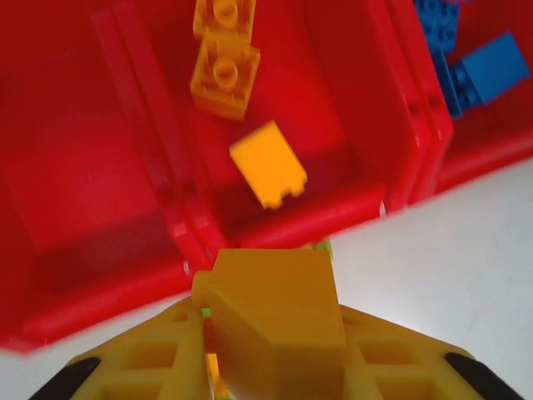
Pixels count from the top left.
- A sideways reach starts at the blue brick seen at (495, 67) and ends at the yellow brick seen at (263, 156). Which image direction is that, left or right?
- Left.
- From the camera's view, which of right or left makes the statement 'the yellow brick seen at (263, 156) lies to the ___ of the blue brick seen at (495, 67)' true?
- Left.
